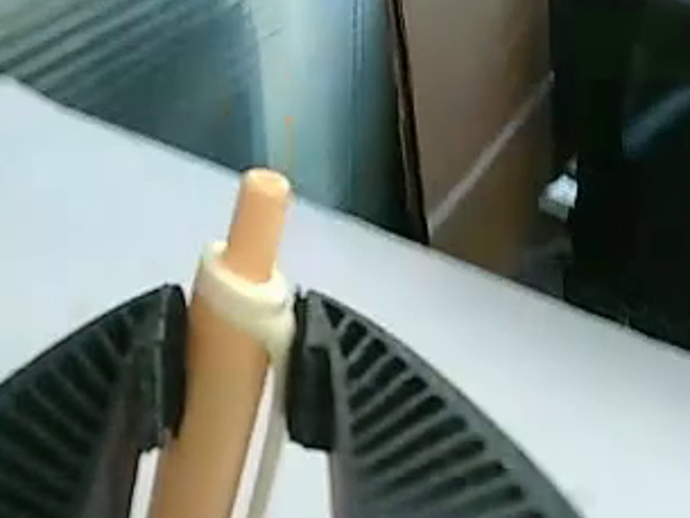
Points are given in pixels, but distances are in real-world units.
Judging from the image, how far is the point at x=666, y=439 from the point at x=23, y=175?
45.1cm.
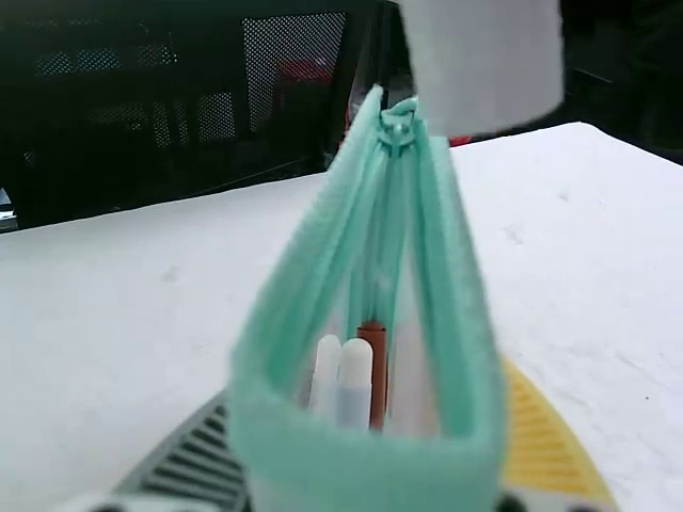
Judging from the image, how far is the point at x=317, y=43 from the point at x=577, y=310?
46.3cm.
